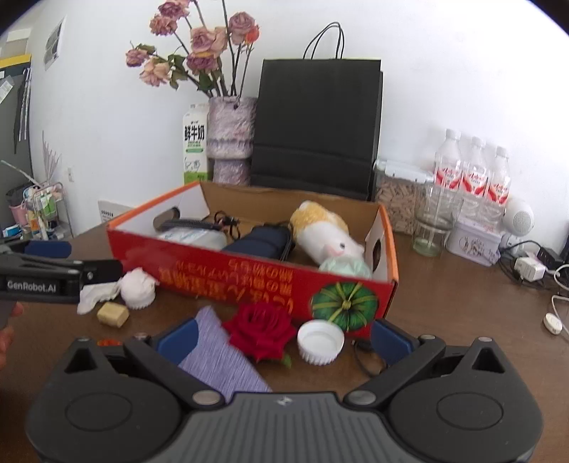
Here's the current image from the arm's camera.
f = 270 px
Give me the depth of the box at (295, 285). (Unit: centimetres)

22.8

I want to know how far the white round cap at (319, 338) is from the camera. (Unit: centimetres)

22.2

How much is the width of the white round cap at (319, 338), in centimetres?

4.0

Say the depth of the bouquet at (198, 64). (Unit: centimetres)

41.0

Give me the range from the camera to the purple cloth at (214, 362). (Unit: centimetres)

18.5

